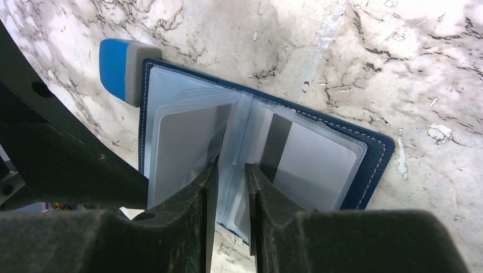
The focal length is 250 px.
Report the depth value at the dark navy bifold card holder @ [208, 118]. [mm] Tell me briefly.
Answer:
I'd say 130 mm.
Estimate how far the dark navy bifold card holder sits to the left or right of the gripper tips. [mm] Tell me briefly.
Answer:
Best guess: 11 mm left.
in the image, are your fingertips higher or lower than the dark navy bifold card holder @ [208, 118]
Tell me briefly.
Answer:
The fingertips are lower in the image.
